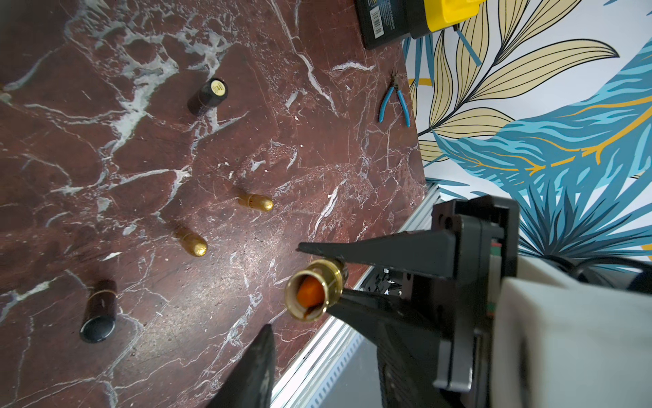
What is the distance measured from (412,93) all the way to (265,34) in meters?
0.467

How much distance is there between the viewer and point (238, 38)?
0.969 ft

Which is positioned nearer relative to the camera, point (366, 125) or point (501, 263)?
point (501, 263)

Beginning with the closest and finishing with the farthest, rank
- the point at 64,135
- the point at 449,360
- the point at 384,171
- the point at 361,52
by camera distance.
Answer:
the point at 449,360 → the point at 64,135 → the point at 361,52 → the point at 384,171

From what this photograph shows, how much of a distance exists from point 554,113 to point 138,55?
2.296 ft

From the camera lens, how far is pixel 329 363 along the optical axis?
0.448 m

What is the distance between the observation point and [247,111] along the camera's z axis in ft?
1.018

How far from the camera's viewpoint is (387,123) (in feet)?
1.732

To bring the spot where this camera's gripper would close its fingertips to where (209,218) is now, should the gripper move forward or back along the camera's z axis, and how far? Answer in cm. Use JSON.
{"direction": "forward", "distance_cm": 19.4}

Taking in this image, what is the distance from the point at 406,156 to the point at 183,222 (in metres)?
0.520

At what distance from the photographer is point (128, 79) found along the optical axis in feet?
0.749

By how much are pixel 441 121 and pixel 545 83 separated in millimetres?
209

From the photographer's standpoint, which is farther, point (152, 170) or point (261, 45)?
point (261, 45)

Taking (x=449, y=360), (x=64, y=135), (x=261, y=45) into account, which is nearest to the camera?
(x=449, y=360)

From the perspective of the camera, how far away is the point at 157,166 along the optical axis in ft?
0.820

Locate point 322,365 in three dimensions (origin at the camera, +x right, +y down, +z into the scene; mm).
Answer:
(-6, 290, 437)

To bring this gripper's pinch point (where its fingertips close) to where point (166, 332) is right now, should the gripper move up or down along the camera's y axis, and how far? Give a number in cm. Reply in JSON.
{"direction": "down", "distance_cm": 9.1}

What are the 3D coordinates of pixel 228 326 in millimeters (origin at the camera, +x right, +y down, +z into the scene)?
(-135, 160, 315)

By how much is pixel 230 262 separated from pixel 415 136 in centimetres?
53.9

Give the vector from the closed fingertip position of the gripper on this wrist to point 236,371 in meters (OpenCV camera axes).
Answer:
(-0.027, -0.003, -0.027)

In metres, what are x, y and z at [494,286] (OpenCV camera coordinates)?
(0.076, 0.035, 0.102)

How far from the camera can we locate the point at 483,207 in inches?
4.44

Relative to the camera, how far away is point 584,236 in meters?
0.534

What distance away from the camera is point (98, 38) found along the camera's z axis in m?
0.212

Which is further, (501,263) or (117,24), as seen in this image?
(117,24)

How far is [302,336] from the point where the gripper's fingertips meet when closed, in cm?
35.6
